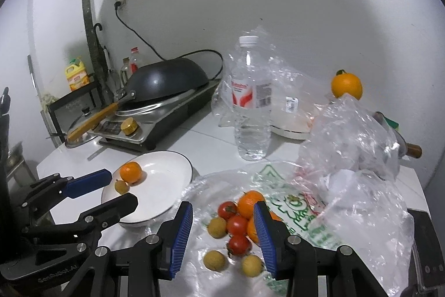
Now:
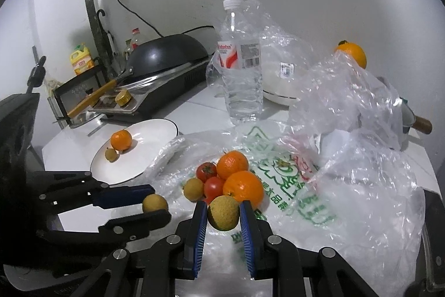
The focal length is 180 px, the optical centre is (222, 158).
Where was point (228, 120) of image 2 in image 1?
[237, 154]
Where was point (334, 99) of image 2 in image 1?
[341, 143]
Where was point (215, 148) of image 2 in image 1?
[233, 186]
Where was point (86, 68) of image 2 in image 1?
[82, 84]
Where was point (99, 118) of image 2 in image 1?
[97, 141]
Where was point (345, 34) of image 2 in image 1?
[343, 65]
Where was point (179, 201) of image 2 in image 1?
[202, 238]
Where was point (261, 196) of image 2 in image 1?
hidden
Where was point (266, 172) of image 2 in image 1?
[279, 207]
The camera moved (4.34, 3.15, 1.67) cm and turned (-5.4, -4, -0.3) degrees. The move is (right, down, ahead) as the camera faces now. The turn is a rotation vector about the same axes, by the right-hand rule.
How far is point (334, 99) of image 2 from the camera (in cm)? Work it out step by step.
Same point in image 1: (341, 143)
Lens distortion: too large to triangulate
Estimated depth: about 17.5 cm
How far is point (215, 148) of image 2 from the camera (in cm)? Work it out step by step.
Same point in image 1: (233, 186)
Lens distortion: small
Without the rotation = (233, 186) rotated by (5.4, 4, 0.3) degrees = (245, 169)
Parallax in x = 245 - 215 = 30 px
Pixels from centre = 245 - 222 = 23 px
Depth = (focal length * move right - pixels from centre * move ahead) / parallax = (180 * 4.34 - 23 * 1.67) / 30 = (781.2 - 38.41) / 30 = 742.79 / 30 = 24.8 cm
